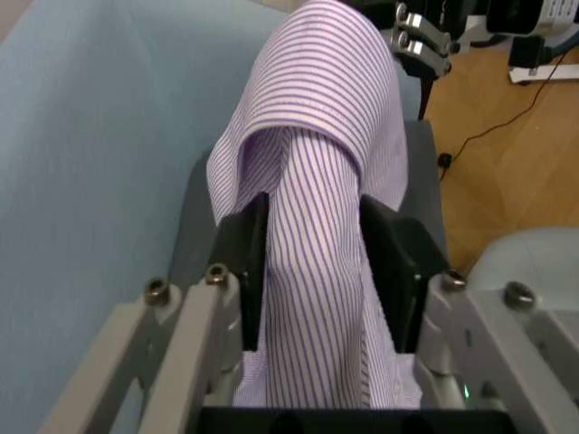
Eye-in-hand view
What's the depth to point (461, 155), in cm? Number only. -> 114.8
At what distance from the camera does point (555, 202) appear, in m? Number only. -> 1.038
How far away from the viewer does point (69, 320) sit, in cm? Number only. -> 44.2
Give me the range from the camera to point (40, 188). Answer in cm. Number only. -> 40.9
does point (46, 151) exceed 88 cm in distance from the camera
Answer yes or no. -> no
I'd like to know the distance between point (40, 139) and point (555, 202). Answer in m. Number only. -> 1.448
